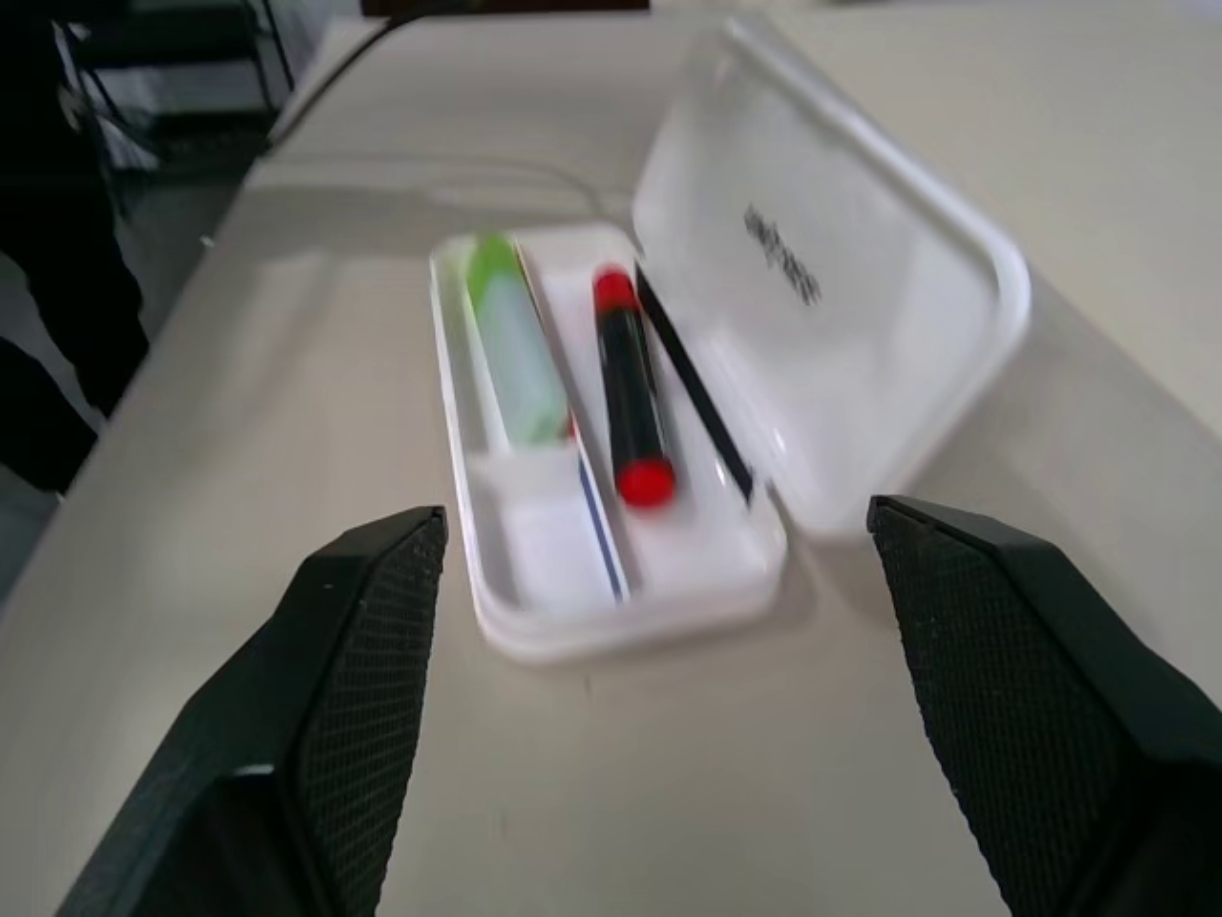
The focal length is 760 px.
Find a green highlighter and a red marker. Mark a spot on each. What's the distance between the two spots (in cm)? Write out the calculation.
Green highlighter: pixel (527, 386), depth ≈ 24.5 cm
Red marker: pixel (642, 467), depth ≈ 21.6 cm
Gap in the image plane ≈ 4.4 cm
Depth gap = 24.5 - 21.6 = 2.9 cm
Straight-line distance = √(gap in the image plane² + depth gap²) = √(4.4² + 2.9²) = 5.3 cm
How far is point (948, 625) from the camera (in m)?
0.08
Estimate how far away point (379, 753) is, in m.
0.07
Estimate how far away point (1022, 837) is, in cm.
6.8
